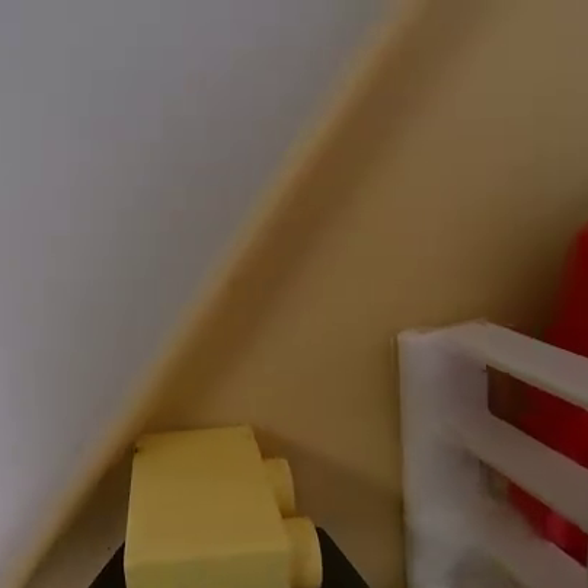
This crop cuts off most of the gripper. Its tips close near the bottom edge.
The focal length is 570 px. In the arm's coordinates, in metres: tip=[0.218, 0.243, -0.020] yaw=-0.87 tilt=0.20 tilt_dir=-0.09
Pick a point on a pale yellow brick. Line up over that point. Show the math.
Pale yellow brick: at (207, 582)
Spot straight below the gripper: (221, 560)
Error right in the image ≈ -0.005 m
Error up in the image ≈ 0.017 m (measured in the arm's xy plane; from this camera angle, the point appears below the landing spot)
Image right, in the arm's axes = (cos(yaw), sin(yaw)) = (cos(-0.87), sin(-0.87)) = (0.645, -0.764)
Image up, in the arm's axes = (-sin(yaw), cos(yaw)) = (0.764, 0.645)
Move = error right × image right + error up × image up = -0.005 × (0.645, -0.764) + 0.017 × (0.764, 0.645) = (0.010, 0.015) m
Goal = tip + move = (0.218, 0.243) + (0.010, 0.015) = (0.228, 0.258) m
Length of the move = √(0.010² + 0.015²) = 0.018 m
Lined up before the move (within 0.02 m)? 0.018 < 0.02, so yes
